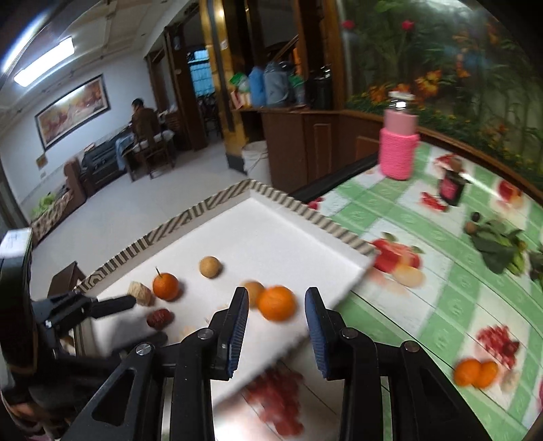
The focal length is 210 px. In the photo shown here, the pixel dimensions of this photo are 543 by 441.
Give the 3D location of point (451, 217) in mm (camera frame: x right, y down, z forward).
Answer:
(322, -43, 276)

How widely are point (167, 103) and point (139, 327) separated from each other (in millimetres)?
4861

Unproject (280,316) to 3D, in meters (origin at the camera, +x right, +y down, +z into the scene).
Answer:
(0.006, 0.065, 0.175)

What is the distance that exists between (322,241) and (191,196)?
2011mm

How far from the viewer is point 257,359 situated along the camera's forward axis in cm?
16.5

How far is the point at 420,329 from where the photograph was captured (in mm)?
164

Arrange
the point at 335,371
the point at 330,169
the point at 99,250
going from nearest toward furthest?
1. the point at 335,371
2. the point at 330,169
3. the point at 99,250

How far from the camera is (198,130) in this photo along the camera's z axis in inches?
122.52

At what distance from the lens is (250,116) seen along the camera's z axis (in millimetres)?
1740

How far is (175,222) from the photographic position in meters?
0.268

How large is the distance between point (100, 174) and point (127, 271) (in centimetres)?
431.9

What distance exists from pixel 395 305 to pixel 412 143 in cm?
31.7

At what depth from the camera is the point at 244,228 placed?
0.290 meters

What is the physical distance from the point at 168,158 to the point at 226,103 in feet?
5.054

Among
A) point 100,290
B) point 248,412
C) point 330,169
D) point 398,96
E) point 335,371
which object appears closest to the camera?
point 335,371

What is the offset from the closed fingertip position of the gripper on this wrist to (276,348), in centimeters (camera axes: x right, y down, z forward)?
(0.1, 5.9, 4.1)

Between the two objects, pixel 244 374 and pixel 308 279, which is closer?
pixel 244 374

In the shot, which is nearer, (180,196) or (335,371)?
(335,371)

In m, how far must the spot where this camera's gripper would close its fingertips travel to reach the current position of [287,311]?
0.054

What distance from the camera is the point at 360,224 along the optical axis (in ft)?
0.956

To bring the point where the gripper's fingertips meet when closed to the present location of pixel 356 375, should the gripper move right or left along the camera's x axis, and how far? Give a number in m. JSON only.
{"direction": "right", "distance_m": 0.024}

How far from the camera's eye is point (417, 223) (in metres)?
0.277

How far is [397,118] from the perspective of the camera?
296 mm

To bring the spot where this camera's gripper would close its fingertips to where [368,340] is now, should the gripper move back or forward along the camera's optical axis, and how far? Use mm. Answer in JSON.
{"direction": "back", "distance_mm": 62}

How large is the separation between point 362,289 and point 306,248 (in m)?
0.084

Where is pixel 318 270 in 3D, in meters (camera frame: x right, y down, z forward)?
(0.050, 0.033, 0.229)

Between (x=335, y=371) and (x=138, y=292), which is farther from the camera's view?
(x=138, y=292)
